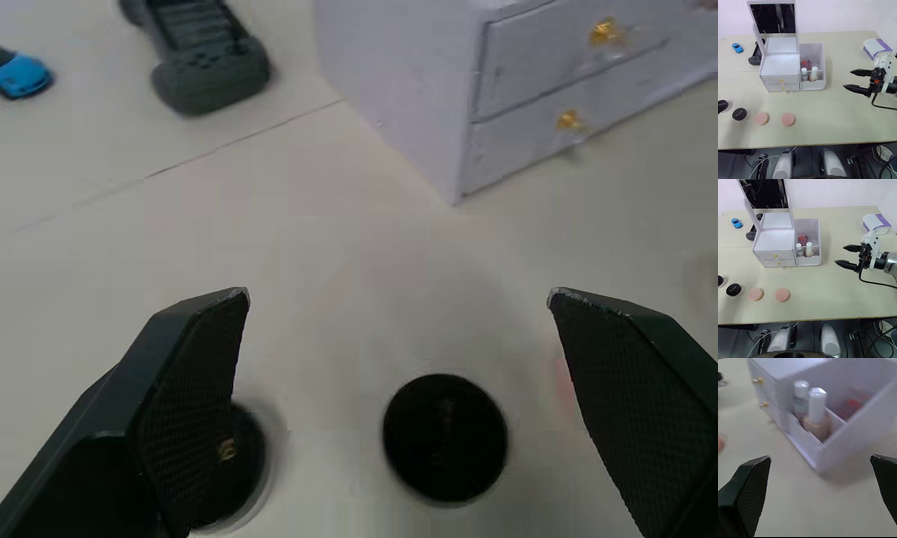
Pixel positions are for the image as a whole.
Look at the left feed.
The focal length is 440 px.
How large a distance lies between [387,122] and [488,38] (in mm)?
118

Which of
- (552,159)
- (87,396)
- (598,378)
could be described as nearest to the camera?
(87,396)

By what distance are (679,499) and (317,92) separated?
0.361 meters

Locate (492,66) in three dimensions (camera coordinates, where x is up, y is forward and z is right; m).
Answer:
(0.094, 0.206, 0.064)

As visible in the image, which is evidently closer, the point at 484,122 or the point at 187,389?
the point at 187,389

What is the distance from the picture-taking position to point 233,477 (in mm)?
186

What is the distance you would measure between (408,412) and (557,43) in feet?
0.629

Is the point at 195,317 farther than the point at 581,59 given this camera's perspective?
No

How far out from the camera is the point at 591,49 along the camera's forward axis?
0.231 m

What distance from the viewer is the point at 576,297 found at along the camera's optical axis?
3.56 inches

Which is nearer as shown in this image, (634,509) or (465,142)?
(634,509)

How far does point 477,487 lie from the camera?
170mm

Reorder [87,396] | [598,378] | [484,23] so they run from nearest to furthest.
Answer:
1. [87,396]
2. [598,378]
3. [484,23]

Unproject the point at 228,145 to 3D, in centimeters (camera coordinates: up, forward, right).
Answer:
(9.3, 33.9, -9.9)

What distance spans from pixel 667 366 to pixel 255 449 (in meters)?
0.170

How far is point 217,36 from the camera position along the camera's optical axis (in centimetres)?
35.6

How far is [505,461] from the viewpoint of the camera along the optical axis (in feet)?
0.568

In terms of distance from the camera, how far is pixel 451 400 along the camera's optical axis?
0.193 m

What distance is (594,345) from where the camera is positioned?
8.3 cm

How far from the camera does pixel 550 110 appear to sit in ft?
0.826

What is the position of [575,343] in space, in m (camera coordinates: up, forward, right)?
(-0.016, 0.090, 0.045)

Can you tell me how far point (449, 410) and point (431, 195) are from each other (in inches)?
6.13

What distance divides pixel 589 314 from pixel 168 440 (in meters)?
0.077
